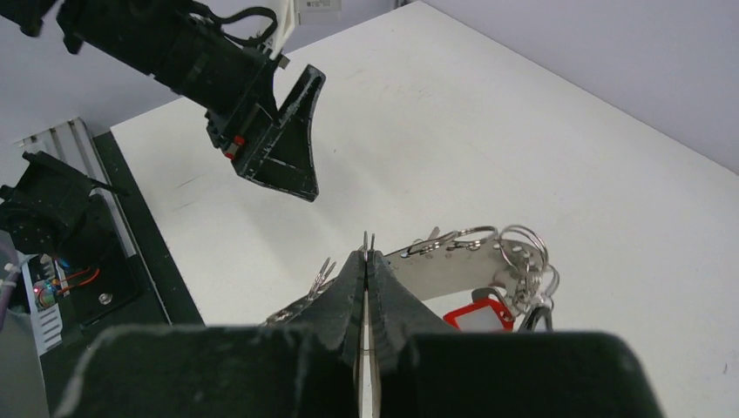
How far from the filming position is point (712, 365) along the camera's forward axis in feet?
1.267

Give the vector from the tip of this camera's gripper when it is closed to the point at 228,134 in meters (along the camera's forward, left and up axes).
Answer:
(0.144, 0.109, 0.079)

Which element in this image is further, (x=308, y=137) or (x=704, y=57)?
(x=704, y=57)

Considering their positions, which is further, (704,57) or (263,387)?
(704,57)

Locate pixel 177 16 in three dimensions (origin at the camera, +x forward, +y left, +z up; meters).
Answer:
(0.249, 0.129, 0.131)

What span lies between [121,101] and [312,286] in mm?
537

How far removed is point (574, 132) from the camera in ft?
1.961

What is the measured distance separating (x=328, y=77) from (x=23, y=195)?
48.7 centimetres

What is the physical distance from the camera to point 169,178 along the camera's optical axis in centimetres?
57.2

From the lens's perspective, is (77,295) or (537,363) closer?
(537,363)

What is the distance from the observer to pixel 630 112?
0.620 meters

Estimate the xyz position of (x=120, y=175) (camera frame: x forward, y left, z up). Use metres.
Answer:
(0.582, 0.390, 0.057)

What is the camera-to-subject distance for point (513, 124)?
613 mm

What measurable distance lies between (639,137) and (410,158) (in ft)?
1.201

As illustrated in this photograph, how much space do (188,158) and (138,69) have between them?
1.172 ft

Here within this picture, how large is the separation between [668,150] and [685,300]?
0.259m

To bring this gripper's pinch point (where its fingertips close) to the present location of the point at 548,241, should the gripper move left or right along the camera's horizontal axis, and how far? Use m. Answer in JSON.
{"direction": "right", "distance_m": 0.230}

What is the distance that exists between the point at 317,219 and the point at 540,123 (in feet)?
1.301

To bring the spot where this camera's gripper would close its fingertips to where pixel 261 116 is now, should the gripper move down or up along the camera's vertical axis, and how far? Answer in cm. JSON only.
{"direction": "up", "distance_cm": 9.3}

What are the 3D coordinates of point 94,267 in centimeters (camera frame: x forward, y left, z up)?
(47.2, 34.9, -7.0)

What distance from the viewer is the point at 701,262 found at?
17.95 inches

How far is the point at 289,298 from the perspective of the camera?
44.8 cm

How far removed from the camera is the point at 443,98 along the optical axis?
656mm

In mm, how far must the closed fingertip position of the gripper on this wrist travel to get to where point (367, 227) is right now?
353

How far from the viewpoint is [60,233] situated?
1.335ft

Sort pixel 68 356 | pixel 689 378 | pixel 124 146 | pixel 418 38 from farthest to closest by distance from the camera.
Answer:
1. pixel 418 38
2. pixel 124 146
3. pixel 68 356
4. pixel 689 378

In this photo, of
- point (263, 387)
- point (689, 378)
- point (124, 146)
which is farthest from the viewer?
point (124, 146)
